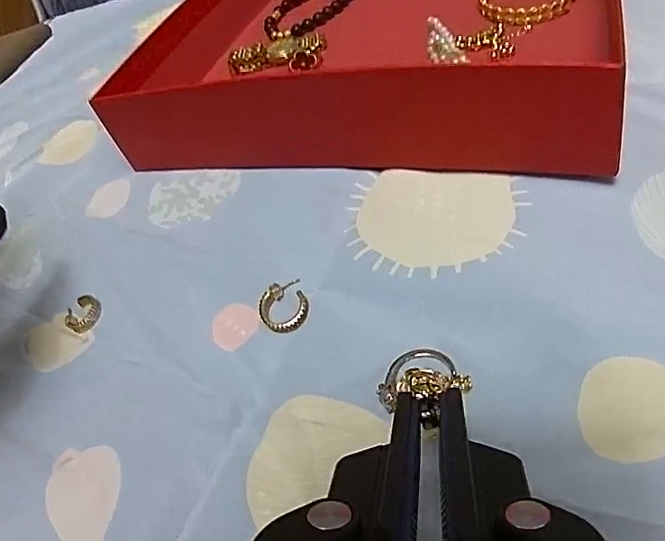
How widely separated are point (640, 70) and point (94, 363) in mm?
273

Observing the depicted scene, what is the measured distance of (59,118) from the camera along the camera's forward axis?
14.25 inches

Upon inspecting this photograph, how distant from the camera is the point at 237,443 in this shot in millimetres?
170

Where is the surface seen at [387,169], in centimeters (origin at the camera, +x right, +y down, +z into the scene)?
(2.2, -4.1, 22.4)

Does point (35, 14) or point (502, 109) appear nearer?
point (502, 109)

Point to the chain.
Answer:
(428, 381)

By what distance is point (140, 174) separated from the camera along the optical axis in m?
0.280

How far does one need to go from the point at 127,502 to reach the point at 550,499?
13.4 cm

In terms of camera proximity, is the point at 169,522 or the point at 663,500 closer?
the point at 663,500

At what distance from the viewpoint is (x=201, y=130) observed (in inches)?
9.42

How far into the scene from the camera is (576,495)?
12.8cm

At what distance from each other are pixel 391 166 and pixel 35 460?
187mm

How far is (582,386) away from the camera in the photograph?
14.6cm

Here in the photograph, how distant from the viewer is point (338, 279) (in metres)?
0.197

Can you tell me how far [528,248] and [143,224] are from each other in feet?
0.566

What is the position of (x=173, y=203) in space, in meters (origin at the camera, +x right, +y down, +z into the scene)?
(-0.076, -0.031, 0.255)

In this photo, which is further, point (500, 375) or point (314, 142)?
point (314, 142)

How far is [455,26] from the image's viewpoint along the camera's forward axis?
279 mm

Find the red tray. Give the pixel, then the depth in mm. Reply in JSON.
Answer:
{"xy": [374, 124], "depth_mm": 205}
